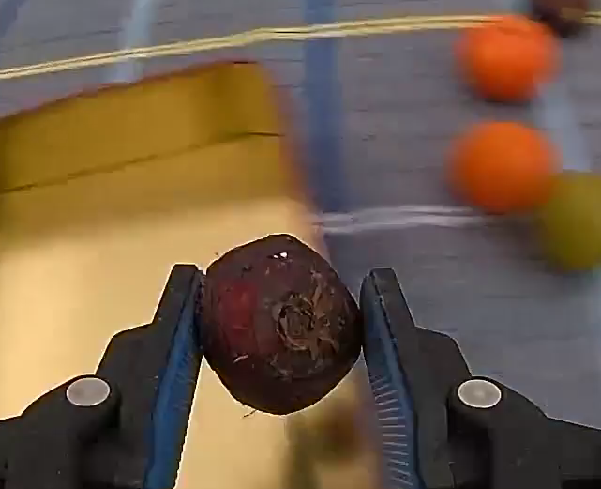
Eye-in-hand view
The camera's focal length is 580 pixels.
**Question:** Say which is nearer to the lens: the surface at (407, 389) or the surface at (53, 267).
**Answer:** The surface at (407, 389)

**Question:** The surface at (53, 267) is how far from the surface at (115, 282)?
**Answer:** 1.2 inches

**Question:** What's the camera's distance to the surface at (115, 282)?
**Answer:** 8.7 inches

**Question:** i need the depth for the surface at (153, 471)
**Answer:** 2.9 inches

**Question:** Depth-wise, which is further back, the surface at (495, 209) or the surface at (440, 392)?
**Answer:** The surface at (495, 209)

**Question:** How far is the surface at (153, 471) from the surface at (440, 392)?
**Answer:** 1.7 inches

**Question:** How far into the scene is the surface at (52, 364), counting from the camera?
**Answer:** 8.2 inches

